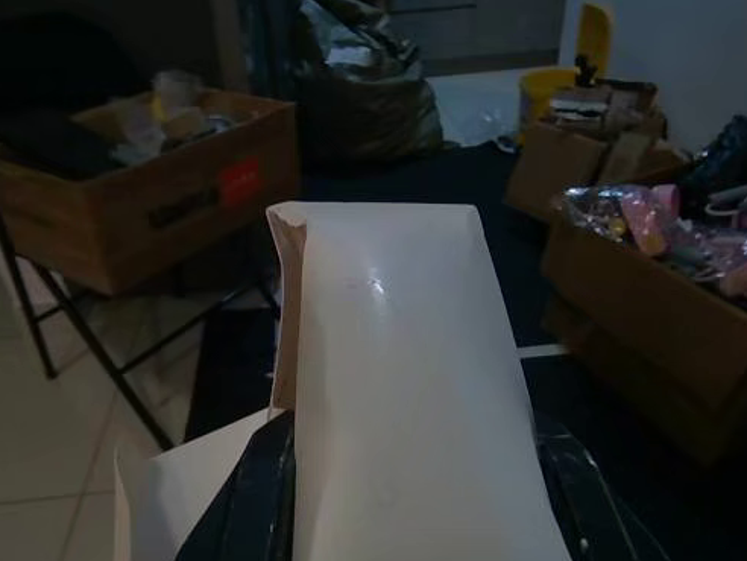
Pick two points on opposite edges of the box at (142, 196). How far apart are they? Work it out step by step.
Physical size ≈ 48.6 cm
Edges: (7, 227), (297, 162)
Size in pixels = √((297 − 7)² + (227 − 162)²) = 297 px
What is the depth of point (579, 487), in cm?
7.3
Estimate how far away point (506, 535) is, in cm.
6.5
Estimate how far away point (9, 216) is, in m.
0.945
